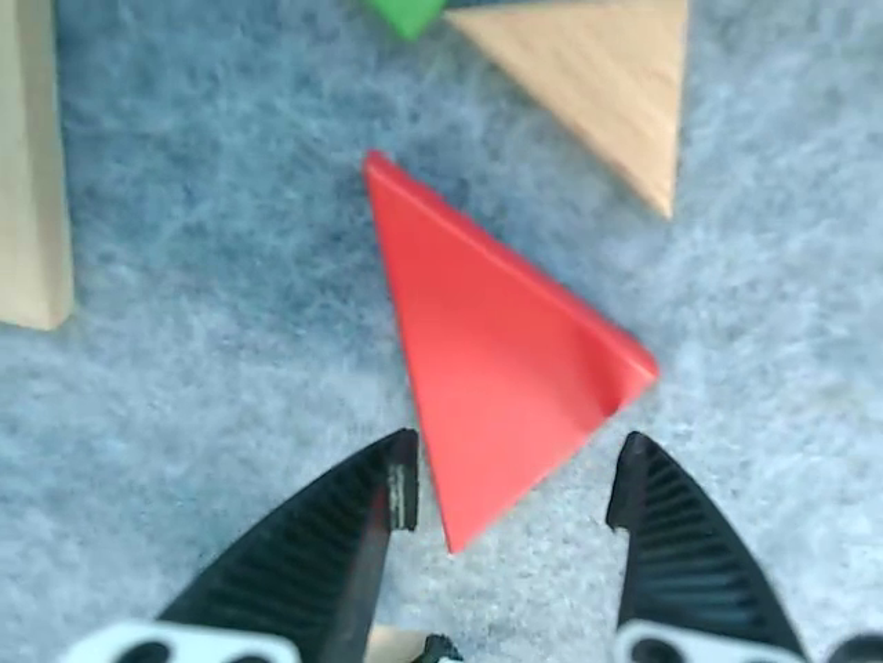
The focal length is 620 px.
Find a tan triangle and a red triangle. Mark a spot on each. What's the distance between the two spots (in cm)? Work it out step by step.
Tan triangle: pixel (602, 62), depth ≈ 9.2 cm
Red triangle: pixel (516, 369), depth ≈ 12.1 cm
Difference across the image ≈ 4.8 cm
Depth difference = 12.1 - 9.2 = 2.9 cm
Distance = √(difference across the image² + depth difference²) = √(4.8² + 2.9²) = 5.6 cm
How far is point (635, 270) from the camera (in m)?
0.119
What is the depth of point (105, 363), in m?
0.137
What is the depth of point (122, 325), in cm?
13.2
